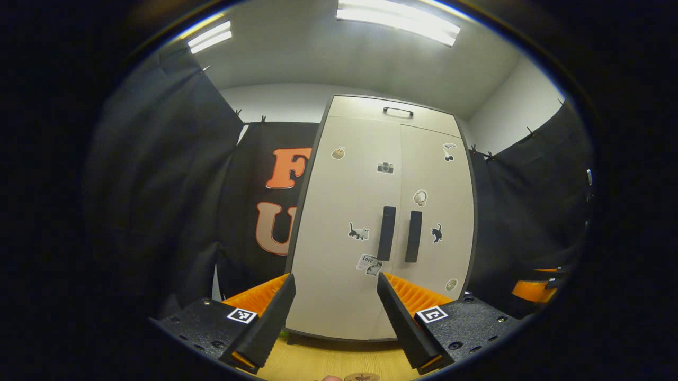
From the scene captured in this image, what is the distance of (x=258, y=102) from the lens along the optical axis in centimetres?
131.8

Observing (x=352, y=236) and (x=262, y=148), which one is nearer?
(x=352, y=236)

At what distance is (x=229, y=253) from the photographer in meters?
0.82

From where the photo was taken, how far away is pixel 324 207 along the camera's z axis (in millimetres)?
428

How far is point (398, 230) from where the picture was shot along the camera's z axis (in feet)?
1.30

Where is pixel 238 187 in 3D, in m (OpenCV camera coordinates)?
(-0.619, -0.038, 0.926)

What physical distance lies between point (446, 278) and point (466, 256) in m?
0.10

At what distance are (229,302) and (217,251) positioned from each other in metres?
0.98

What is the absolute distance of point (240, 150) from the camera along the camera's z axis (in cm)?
97.6

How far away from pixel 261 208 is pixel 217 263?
0.50 meters

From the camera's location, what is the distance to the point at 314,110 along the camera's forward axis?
1347mm

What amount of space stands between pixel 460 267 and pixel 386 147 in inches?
18.58

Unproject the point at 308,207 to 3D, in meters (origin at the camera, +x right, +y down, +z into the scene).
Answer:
(-0.078, 0.043, 0.431)

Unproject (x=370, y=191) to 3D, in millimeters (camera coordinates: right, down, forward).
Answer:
(84, -3, 434)

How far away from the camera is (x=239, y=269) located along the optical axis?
2.734 ft

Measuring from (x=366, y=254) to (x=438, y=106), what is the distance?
6.903 ft

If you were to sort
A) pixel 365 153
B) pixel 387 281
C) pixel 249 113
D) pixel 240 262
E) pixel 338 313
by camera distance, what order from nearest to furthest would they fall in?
pixel 387 281, pixel 338 313, pixel 365 153, pixel 240 262, pixel 249 113

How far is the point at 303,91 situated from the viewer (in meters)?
1.40

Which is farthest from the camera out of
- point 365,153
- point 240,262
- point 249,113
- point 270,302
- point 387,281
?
point 249,113

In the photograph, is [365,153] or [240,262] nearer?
[365,153]

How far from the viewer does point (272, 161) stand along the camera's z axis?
39.78 inches

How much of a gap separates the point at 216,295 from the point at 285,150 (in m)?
1.18

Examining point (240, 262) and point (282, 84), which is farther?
point (282, 84)
